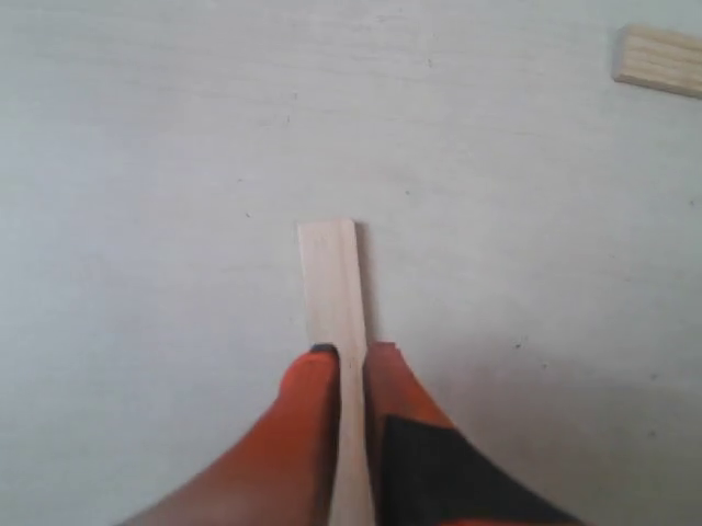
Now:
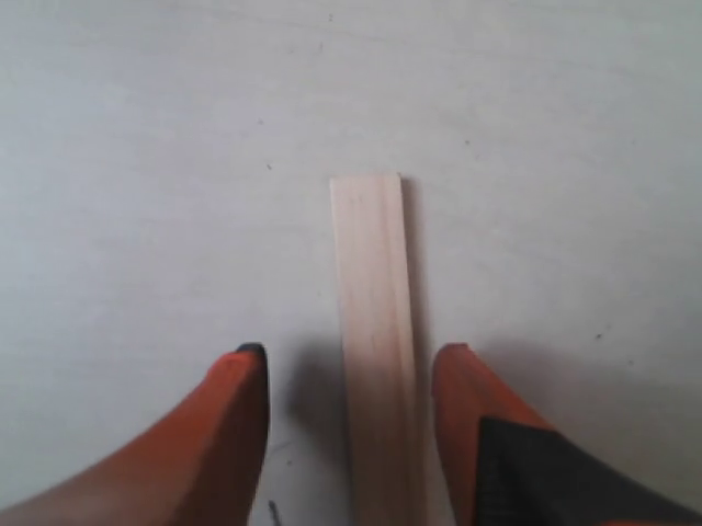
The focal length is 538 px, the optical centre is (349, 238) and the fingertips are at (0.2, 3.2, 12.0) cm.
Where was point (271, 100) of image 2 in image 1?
[247, 162]
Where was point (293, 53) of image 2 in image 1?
[264, 124]
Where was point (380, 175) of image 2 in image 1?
[337, 221]
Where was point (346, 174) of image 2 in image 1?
[309, 220]
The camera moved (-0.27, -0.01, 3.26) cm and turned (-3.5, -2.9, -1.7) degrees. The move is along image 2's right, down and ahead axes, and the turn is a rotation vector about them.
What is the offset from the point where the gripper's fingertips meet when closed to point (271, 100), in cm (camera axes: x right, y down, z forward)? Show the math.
Same point in image 1: (247, 162)
Lens distortion: small
Without the rotation = (247, 162) rotated by (3.5, 2.9, 1.7) degrees = (277, 126)
Disparity in y = 126 - 100 = 26 px
Pixels from centre = 126 - 238 = -112 px
Depth = (focal length * move down - pixels from centre * move ahead) / disparity = (538 * (-0.01) - (-112) * 3.26) / 26 = (-5.38 - (-365.12)) / 26 = 359.74 / 26 = 13.8 cm
Right of the camera = (x - centre x) * depth / focal length = (271 - 349) * 13.8 / 538 = -2.0 cm
Down from the camera = (y - centre y) * depth / focal length = (100 - 238) * 13.8 / 538 = -3.5 cm
From the fingertips = (right, down, depth) - fingertips = (-2.0, -3.5, 13.8) - (0.2, 3.2, 12.0) = (-2.2, -6.7, 1.8) cm
Between the fingers? no
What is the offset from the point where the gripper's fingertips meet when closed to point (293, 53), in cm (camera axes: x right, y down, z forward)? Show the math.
Same point in image 1: (264, 124)
Lens distortion: small
Without the rotation = (264, 124) rotated by (3.5, 2.9, 1.7) degrees = (295, 88)
Disparity in y = 88 - 53 = 35 px
Pixels from centre = 88 - 238 = -150 px
Depth = (focal length * move down - pixels from centre * move ahead) / disparity = (538 * (-0.01) - (-150) * 3.26) / 35 = (-5.38 - (-489)) / 35 = 483.62 / 35 = 13.8 cm
Right of the camera = (x - centre x) * depth / focal length = (293 - 349) * 13.8 / 538 = -1.4 cm
Down from the camera = (y - centre y) * depth / focal length = (53 - 238) * 13.8 / 538 = -4.7 cm
From the fingertips = (right, down, depth) - fingertips = (-1.4, -4.7, 13.8) - (0.2, 3.2, 12.0) = (-1.6, -7.9, 1.8) cm
Between the fingers? no
